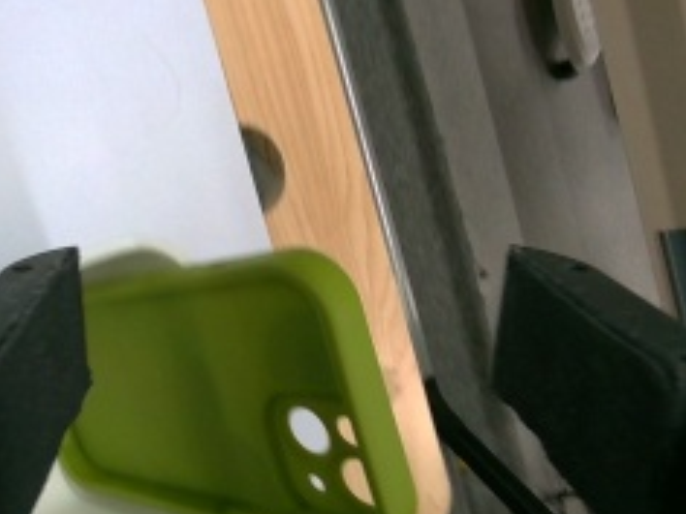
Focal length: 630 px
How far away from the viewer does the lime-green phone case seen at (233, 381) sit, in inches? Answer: 6.7 inches
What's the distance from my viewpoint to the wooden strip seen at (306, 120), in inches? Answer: 14.2 inches
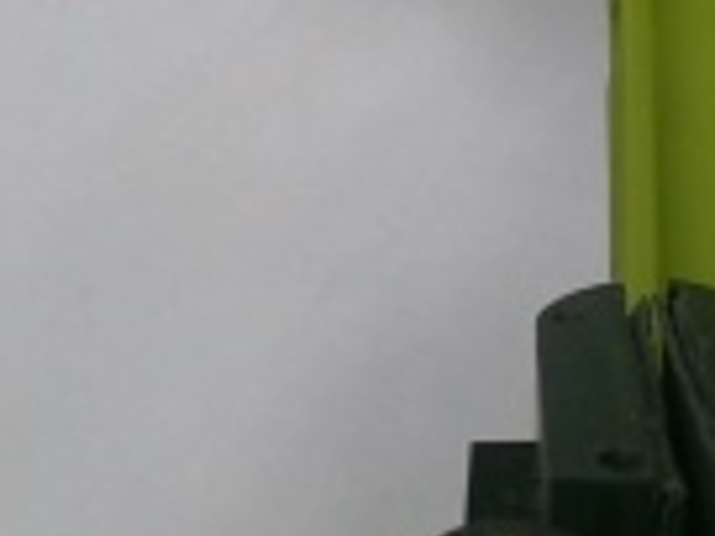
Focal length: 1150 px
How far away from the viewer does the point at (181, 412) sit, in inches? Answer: 10.7 inches
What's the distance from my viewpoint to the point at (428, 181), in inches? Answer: 11.8 inches
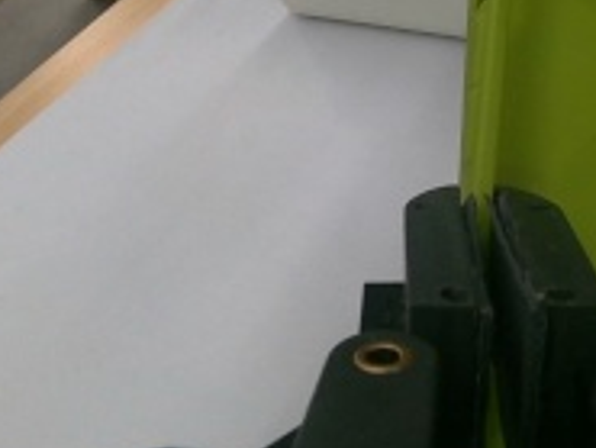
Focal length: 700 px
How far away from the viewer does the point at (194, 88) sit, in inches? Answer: 15.8 inches
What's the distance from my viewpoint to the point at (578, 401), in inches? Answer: 2.9 inches
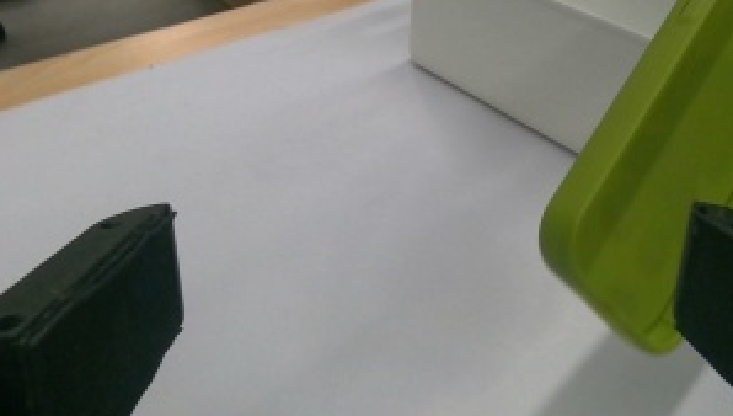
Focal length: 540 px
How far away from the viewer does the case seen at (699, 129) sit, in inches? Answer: 7.0 inches
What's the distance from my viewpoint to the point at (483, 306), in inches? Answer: 10.4 inches
